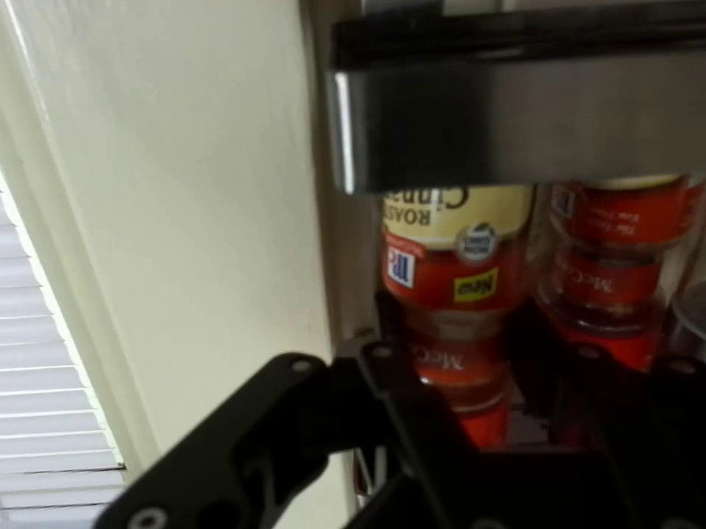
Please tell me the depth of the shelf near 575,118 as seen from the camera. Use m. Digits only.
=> 0.107
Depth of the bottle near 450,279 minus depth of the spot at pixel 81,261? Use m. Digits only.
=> -0.205
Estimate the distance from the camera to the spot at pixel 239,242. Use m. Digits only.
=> 0.192
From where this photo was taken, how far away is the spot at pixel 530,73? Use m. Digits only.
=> 0.103
